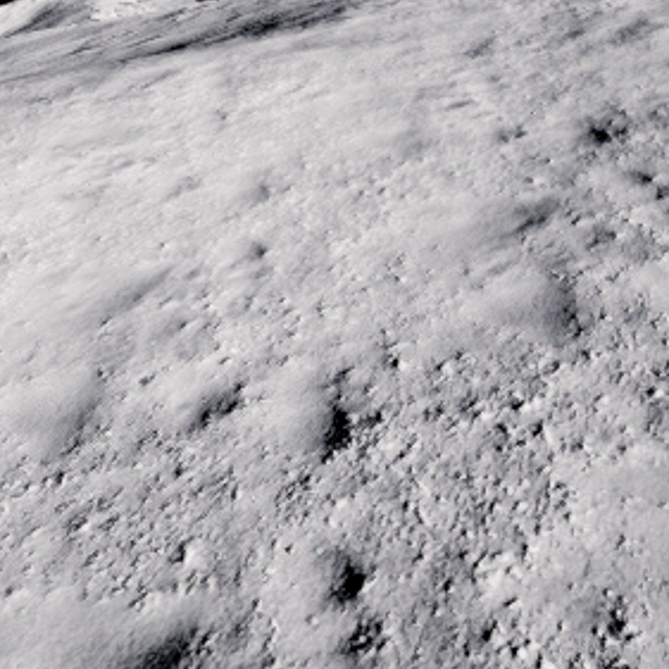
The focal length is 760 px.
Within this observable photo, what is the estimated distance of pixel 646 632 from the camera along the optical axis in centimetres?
410

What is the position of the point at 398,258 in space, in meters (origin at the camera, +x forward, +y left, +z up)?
(7.64, -0.60, 0.74)

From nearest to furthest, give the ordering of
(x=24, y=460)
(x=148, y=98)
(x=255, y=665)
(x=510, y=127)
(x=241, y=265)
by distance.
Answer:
(x=255, y=665)
(x=24, y=460)
(x=241, y=265)
(x=510, y=127)
(x=148, y=98)

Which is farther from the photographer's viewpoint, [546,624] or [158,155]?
[158,155]

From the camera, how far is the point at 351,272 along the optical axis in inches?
296

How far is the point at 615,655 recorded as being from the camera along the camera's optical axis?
4009mm

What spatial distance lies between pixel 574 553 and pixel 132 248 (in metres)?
5.61

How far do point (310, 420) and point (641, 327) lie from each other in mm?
2704

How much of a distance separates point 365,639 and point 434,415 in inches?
75.3

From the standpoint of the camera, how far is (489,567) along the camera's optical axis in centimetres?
453

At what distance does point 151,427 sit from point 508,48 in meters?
10.1

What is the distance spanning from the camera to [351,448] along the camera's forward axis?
5.49 meters

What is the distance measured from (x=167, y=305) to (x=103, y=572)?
3.08 m

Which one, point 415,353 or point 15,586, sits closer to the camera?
point 15,586

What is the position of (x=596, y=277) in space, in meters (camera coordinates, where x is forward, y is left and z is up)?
(6.93, -2.24, 0.49)

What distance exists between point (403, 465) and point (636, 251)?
133 inches

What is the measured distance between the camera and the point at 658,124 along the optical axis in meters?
9.69

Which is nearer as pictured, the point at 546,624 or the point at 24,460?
the point at 546,624

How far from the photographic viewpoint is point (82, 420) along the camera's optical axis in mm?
6083

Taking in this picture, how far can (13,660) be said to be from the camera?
170 inches

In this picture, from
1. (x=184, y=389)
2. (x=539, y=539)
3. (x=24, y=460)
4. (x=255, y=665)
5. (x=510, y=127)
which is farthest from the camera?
(x=510, y=127)

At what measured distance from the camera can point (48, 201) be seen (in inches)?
367

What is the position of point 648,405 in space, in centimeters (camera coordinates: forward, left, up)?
(550, -213, -50)
